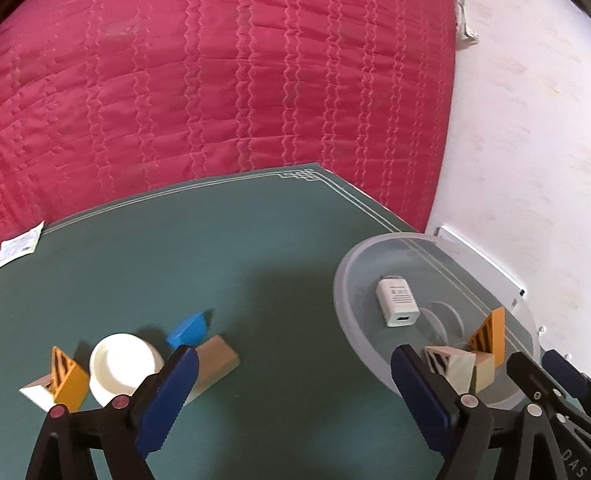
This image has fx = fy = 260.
The direct distance between the surface at (x=176, y=71) and the surface at (x=211, y=64) works out to sixty-seven millimetres.
Of the surface at (x=248, y=216) and the surface at (x=346, y=366), the one with the larger depth is the surface at (x=248, y=216).
In camera coordinates, the surface at (x=211, y=64) has a depth of three hundred ninety-seven millimetres.
Relative to the camera, the surface at (x=441, y=316) sits at a depth of two hundred twenty-five millimetres.
